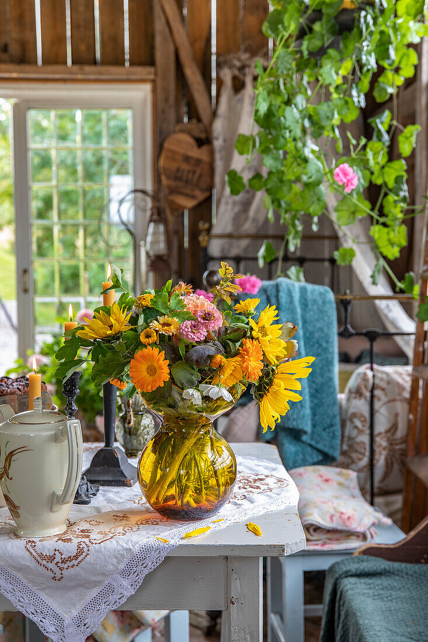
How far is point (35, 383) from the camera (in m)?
0.98
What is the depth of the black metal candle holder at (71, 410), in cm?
97.6
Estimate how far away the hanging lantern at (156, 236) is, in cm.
313.9
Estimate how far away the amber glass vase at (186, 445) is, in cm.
87.5
